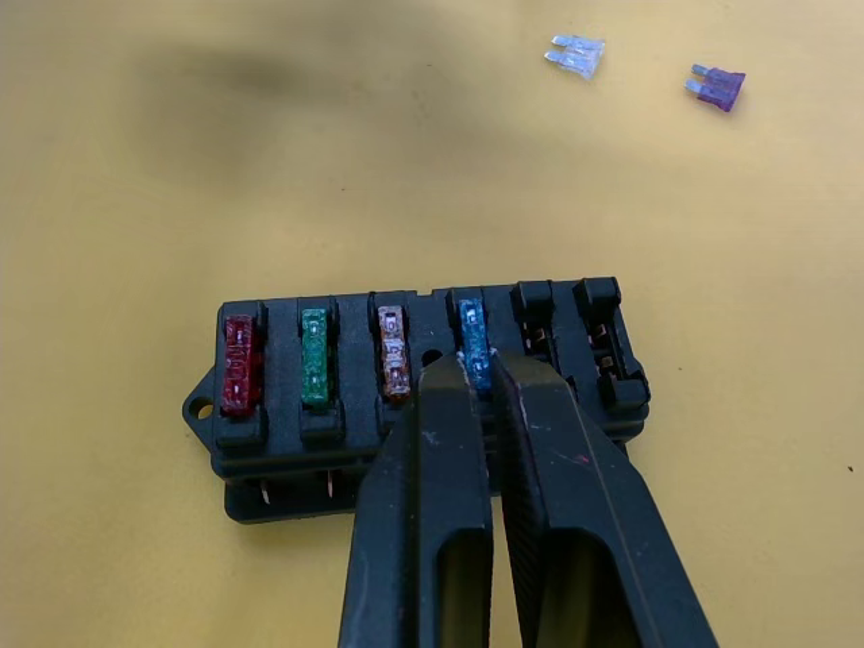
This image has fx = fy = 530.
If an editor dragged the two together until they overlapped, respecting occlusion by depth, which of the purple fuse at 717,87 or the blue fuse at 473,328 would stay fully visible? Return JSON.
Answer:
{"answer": "the blue fuse"}
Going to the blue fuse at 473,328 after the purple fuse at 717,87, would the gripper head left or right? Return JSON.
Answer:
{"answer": "left"}
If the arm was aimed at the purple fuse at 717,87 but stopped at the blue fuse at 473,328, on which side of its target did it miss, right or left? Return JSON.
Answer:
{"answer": "left"}
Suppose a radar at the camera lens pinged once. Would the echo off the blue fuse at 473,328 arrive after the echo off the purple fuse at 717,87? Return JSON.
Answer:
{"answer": "no"}
